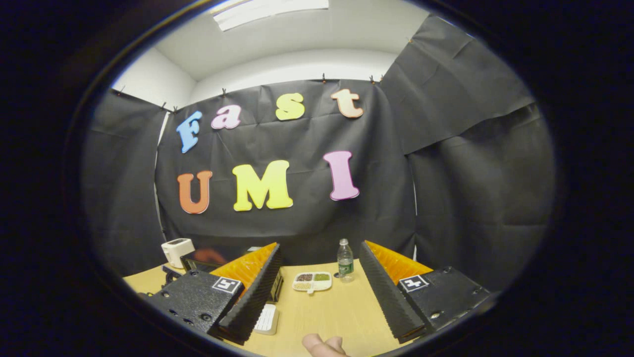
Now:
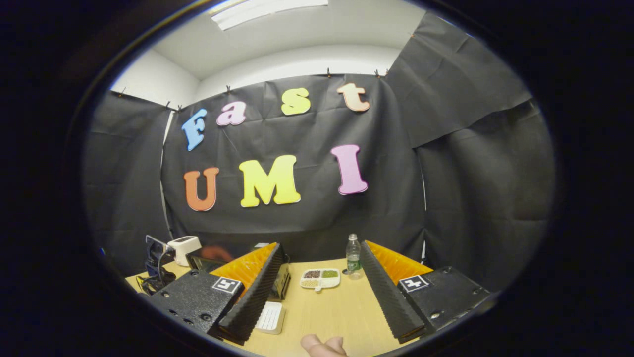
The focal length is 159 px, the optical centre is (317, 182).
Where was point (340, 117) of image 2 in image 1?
[333, 123]
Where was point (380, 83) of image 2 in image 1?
[374, 89]
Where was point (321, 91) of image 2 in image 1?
[316, 97]
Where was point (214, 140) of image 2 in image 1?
[208, 143]
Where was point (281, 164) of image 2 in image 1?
[274, 169]
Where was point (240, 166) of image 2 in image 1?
[234, 170]
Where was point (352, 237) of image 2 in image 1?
[343, 242]
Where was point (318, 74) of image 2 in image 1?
[313, 79]
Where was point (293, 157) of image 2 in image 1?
[286, 163]
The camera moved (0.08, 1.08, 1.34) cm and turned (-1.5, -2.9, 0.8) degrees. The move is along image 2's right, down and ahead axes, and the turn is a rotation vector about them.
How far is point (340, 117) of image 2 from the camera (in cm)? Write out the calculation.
Same point in image 1: (333, 123)
Lens distortion: too large to triangulate
Depth by eye ≈ 94.0 cm
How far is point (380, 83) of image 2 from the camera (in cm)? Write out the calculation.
Same point in image 1: (374, 89)
Lens distortion: too large to triangulate
Depth by eye ≈ 93.0 cm
